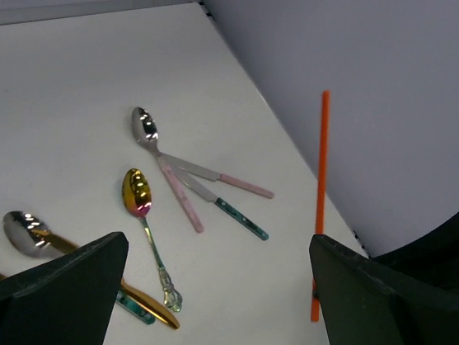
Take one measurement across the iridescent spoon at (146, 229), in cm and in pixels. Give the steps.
Physical size ≈ 19.4 cm
Endpoints: (129, 170), (170, 308)
Size in the image = √((170 - 129)² + (308 - 170)²) = 144 px
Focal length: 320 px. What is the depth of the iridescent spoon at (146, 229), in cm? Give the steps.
Distance from the camera = focal length · physical size / size in the image = 320 · 19.4 / 144 = 43.1 cm
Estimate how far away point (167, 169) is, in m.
0.497
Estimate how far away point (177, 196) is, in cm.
49.4
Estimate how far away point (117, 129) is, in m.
0.477
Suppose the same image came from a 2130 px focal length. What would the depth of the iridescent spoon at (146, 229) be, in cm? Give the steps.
Distance from the camera = focal length · physical size / size in the image = 2130 · 19.4 / 144 = 287.0 cm
